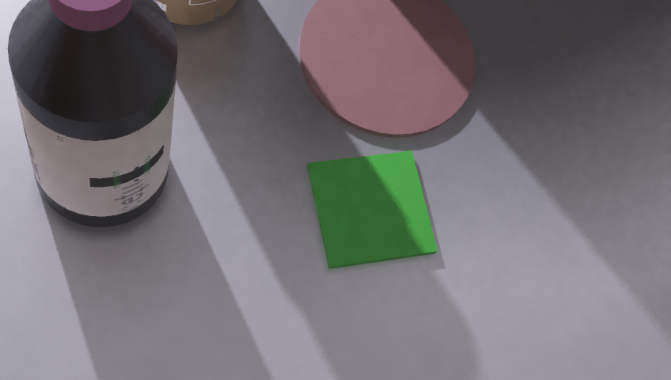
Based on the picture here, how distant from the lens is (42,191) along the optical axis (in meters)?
0.479

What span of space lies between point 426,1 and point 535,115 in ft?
0.294

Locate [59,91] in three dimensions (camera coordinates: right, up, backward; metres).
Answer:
(-0.104, 0.037, -0.376)

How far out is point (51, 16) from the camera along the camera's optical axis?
1.194 feet

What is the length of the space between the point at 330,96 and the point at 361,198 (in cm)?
5.9

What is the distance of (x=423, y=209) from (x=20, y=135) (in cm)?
20.7

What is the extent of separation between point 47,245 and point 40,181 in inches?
1.30

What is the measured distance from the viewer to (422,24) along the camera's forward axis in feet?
1.848

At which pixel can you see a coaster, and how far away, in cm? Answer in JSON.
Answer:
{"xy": [387, 63], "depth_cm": 54.9}

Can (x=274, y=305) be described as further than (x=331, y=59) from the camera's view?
No

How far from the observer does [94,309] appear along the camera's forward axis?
472 millimetres

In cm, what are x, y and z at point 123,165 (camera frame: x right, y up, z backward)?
(-9.1, 1.0, -42.7)

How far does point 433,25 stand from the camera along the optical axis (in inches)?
22.22

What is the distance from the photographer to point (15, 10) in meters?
0.524

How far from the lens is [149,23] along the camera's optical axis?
383mm

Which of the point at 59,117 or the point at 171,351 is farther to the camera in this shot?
the point at 171,351

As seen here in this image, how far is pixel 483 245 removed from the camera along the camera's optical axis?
52.2 centimetres

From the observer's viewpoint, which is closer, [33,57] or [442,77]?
[33,57]
